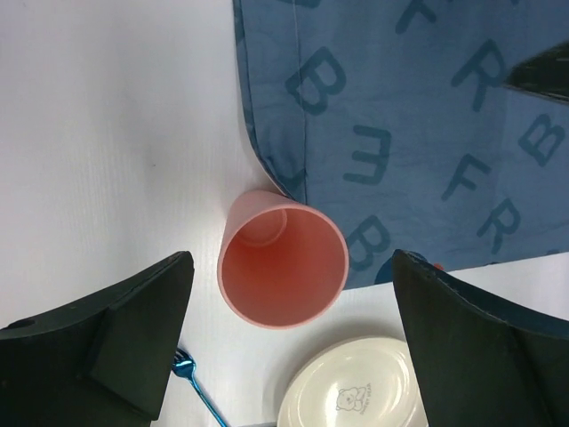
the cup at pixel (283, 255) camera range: 315 millimetres
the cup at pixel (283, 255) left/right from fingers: 7 millimetres to the left
